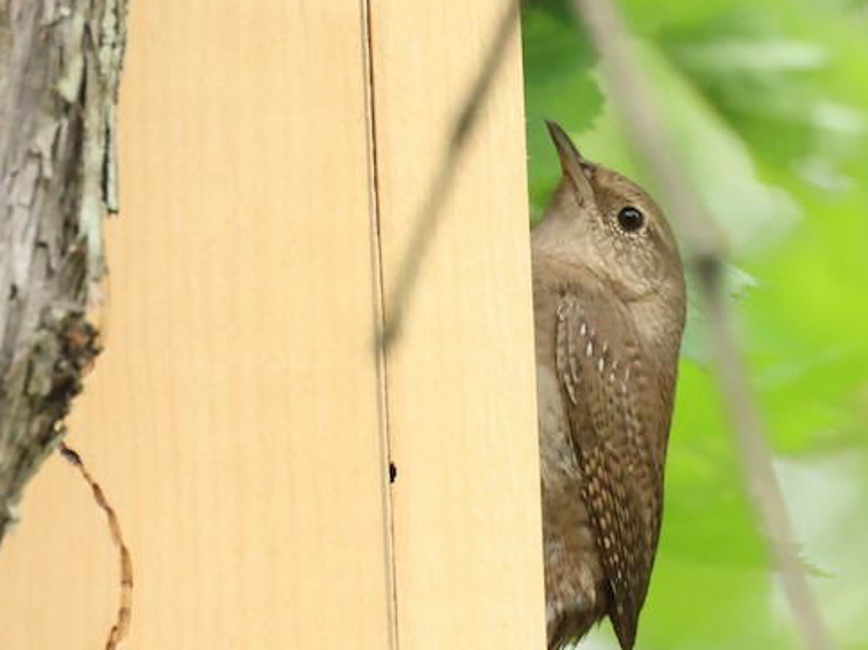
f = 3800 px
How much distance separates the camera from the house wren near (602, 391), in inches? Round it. 27 in or so.
